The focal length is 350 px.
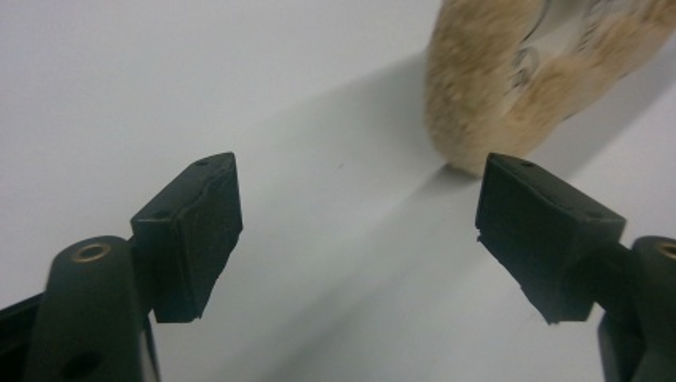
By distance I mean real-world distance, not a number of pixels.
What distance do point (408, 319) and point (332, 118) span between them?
0.12 metres

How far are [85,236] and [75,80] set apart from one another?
0.347 feet

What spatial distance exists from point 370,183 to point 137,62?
160mm

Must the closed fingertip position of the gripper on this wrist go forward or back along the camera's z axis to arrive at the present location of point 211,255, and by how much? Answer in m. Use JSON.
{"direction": "back", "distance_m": 0.021}

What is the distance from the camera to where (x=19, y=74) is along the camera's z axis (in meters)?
0.19

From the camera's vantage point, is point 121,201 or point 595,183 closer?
point 121,201

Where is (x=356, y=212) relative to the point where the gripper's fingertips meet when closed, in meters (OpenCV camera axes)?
(0.004, 0.015, 0.061)

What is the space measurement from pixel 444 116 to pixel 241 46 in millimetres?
156

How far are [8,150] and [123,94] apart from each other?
58 mm

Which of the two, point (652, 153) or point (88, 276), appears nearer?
point (88, 276)

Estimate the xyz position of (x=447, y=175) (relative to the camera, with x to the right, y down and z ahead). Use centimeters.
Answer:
(6.0, -0.8, 18.9)

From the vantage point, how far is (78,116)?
7.07 inches

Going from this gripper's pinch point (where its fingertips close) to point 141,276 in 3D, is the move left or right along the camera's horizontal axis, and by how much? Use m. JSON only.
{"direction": "left", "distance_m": 0.046}

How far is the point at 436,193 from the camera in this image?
0.18 meters

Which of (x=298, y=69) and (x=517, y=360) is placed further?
(x=298, y=69)

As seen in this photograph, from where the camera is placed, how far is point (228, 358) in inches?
4.92

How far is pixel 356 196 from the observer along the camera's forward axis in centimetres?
17.4

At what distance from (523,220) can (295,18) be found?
23.5 cm

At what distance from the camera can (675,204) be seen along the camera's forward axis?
7.83 inches

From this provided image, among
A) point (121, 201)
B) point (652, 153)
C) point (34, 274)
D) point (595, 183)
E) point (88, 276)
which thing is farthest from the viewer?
point (652, 153)

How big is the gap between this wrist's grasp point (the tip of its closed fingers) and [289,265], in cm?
6.1

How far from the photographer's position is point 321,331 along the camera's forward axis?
0.442ft

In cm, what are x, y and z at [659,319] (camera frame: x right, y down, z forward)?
(5.2, 2.1, 5.6)

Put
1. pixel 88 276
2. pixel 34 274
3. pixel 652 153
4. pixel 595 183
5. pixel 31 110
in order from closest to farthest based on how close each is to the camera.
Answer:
pixel 88 276 → pixel 34 274 → pixel 31 110 → pixel 595 183 → pixel 652 153

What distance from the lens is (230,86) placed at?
0.21 meters

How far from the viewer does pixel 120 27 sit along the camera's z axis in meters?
0.23

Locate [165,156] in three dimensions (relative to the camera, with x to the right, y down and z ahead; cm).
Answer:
(-8.7, -1.7, 17.2)
